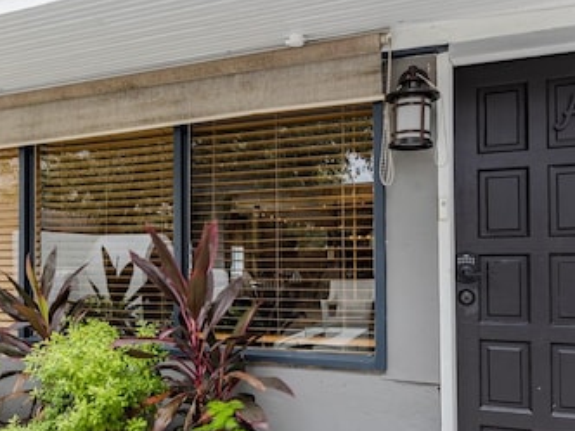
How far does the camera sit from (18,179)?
3.81 m

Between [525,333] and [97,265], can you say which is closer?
[525,333]

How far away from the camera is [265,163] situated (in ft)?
10.6

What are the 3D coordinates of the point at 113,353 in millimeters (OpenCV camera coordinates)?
(-867, 689, 2463)

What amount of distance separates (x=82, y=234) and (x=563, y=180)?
306cm

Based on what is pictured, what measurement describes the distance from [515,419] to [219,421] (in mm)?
1555

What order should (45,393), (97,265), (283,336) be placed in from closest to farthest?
(45,393) < (283,336) < (97,265)

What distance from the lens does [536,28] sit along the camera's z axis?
8.76 ft

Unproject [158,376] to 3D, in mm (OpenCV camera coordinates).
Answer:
(-691, 860, 2653)

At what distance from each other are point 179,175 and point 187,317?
3.55 feet

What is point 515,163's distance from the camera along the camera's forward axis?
2840 mm

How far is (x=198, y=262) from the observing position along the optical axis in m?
2.61

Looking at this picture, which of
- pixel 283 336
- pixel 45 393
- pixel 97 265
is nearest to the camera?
pixel 45 393

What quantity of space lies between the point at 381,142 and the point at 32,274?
228 cm

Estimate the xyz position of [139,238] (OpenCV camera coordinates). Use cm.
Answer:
(-103, 16, 350)

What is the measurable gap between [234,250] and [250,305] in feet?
1.23

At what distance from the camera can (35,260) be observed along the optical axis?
370 cm

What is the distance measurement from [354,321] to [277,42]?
160 centimetres

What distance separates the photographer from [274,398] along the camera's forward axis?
9.54ft

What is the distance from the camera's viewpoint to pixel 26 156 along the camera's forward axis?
3747mm

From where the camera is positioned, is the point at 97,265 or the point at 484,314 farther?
the point at 97,265

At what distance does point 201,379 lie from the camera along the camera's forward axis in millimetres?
2558

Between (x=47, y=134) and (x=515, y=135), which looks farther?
(x=47, y=134)
